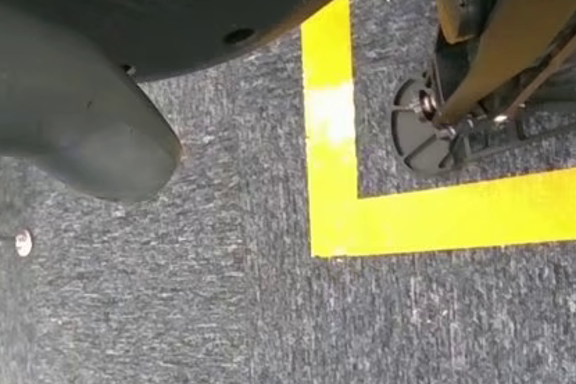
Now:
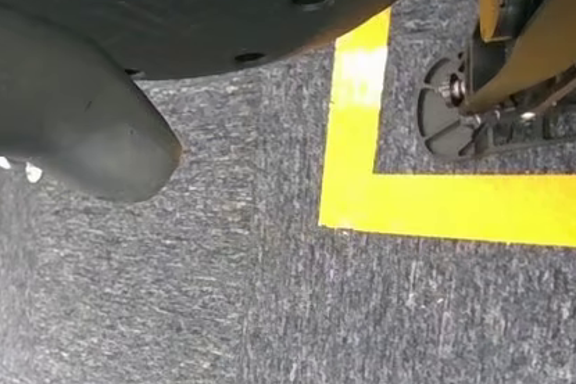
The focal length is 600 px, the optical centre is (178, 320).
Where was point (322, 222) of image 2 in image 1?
[315, 253]
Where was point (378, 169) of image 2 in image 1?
[362, 194]
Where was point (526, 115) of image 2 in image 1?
[499, 119]
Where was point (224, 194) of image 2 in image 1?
[214, 240]
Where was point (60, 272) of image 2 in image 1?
[60, 340]
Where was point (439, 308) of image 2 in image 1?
[445, 320]
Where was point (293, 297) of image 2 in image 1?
[297, 331]
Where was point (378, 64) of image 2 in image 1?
[345, 97]
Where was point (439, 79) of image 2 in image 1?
[408, 98]
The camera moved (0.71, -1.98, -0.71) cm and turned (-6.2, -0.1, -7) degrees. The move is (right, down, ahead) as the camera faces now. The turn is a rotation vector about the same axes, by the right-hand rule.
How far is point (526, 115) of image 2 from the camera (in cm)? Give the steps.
Same point in image 1: (499, 119)
Lens distortion: small
With the camera's turn undone = (499, 119) rotated by (6.2, 0.1, 7) degrees = (540, 87)
Shift in y = 87 − 115 = -28 px
Pixels from centre = 87 − 320 = -233 px
Depth = (focal length × move down − pixels from centre × move ahead) / shift = (600 × (-1.98) − (-233) × (-0.71)) / (-28) = (-1188 − 165.43) / (-28) = -1353.43 / (-28) = 48.3 cm
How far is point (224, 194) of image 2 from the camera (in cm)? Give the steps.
Same point in image 1: (214, 240)
Lens distortion: small
With the camera's turn undone = (214, 240) rotated by (6.2, 0.1, 7) degrees = (229, 178)
Shift in y = 178 − 194 = -16 px
Pixels from centre = 178 − 320 = -142 px
Depth = (focal length × move down − pixels from centre × move ahead) / shift = (600 × (-1.98) − (-142) × (-0.71)) / (-16) = (-1188 − 100.82) / (-16) = -1288.82 / (-16) = 80.6 cm
